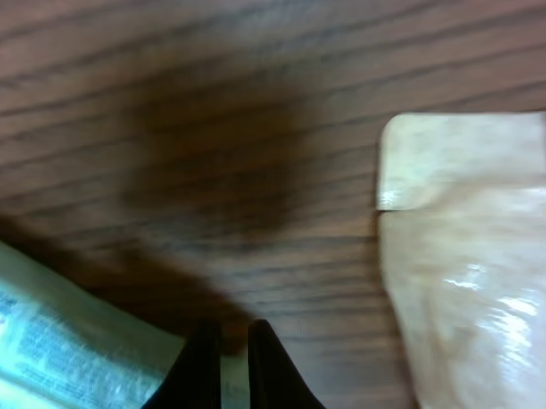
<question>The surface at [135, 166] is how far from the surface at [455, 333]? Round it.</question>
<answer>4 inches</answer>
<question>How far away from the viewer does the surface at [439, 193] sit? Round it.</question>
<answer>4 inches</answer>
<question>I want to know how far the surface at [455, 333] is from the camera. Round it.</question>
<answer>4 inches</answer>
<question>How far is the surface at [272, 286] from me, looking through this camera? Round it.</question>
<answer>5 inches</answer>
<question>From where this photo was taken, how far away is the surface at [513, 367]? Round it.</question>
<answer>4 inches</answer>
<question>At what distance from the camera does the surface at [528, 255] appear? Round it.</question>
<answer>4 inches</answer>
